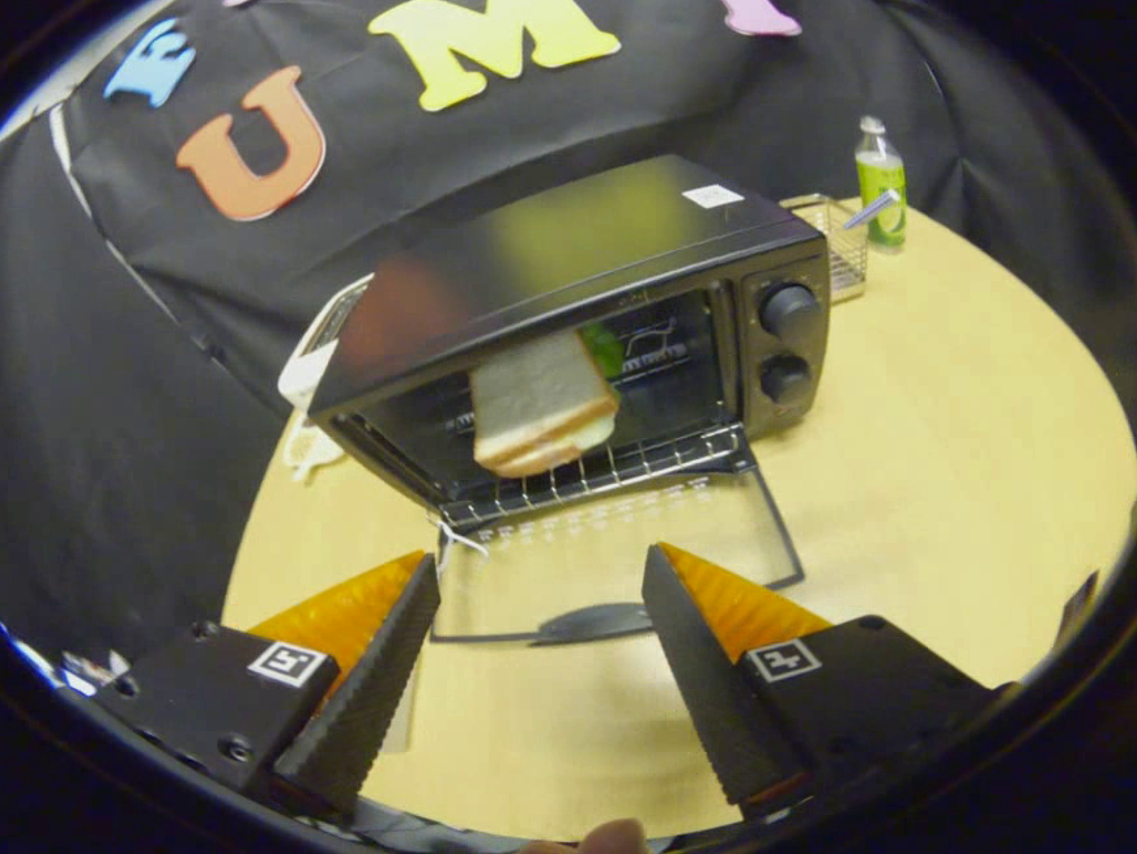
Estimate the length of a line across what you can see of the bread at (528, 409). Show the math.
Real size ≈ 9.6 cm
Opposite edges: (475, 430), (605, 380)
Apparent size = √((605 - 475)² + (430 - 380)²) = 139 px
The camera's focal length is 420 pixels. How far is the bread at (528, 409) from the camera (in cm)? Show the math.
Depth = focal length · real size / apparent size = 420 · 9.6 / 139 = 29.0 cm
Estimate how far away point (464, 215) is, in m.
0.641
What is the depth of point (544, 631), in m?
0.251
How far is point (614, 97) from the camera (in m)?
0.507
